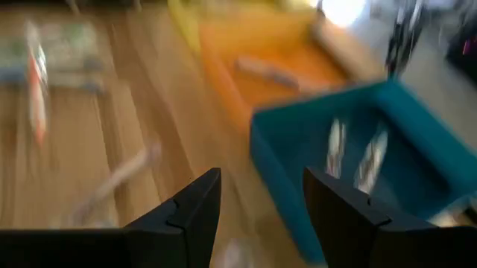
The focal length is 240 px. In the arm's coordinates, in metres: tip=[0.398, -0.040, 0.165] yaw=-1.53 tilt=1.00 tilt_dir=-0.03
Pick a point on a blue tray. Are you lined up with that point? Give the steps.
Blue tray: at (428, 175)
Spot straight below the gripper: (234, 250)
Offset right in the image ≈ 0.270 m
Offset up in the image ≈ 0.103 m
Image right, in the arm's axes = (cos(yaw), sin(yaw)) = (cos(-1.53), sin(-1.53)) = (0.041, -0.999)
Image up, in the arm's axes = (-sin(yaw), cos(yaw)) = (0.999, 0.041)
Move = offset right · image right + offset up · image up = 0.270 · (0.041, -0.999) + 0.103 · (0.999, 0.041) = (0.114, -0.266) m
Target = tip + move = (0.398, -0.040) + (0.114, -0.266) = (0.512, -0.306) m
Length of the move = √(0.114² + (-0.266)²) = 0.289 m
Lined up (within 0.02 m)? 0.289 ≥ 0.02, so no
